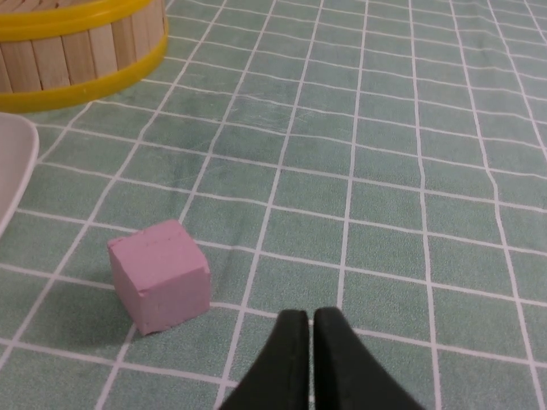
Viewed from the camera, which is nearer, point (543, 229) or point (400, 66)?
point (543, 229)

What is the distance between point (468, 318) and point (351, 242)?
7.7 centimetres

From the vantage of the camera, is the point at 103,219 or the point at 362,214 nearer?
the point at 103,219

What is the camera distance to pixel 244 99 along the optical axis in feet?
1.381

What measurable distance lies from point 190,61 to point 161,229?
0.820ft

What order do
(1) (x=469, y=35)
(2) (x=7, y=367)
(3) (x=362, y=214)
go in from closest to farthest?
(2) (x=7, y=367) < (3) (x=362, y=214) < (1) (x=469, y=35)

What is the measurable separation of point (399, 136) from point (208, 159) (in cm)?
15.1

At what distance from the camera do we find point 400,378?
24.4 cm

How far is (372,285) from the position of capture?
285 millimetres

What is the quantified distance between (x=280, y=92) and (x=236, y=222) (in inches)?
6.45

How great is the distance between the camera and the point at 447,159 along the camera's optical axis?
385 mm

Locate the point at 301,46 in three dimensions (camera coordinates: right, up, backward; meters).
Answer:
(0.027, 0.154, -0.503)

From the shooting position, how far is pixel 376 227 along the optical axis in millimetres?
321

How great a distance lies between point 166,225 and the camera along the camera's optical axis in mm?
255

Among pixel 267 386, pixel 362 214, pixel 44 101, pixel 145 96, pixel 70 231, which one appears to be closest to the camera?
pixel 267 386

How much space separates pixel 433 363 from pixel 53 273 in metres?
0.199

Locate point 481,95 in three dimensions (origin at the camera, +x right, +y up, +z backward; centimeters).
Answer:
(18.8, 9.9, -46.6)

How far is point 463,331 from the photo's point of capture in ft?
0.878

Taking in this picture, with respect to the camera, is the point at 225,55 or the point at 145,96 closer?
the point at 145,96

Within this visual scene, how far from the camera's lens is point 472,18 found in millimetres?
609

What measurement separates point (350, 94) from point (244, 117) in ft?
0.337

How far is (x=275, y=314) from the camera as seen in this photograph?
26.5 cm

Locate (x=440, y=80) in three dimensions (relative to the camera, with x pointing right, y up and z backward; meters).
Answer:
(0.156, 0.116, -0.481)
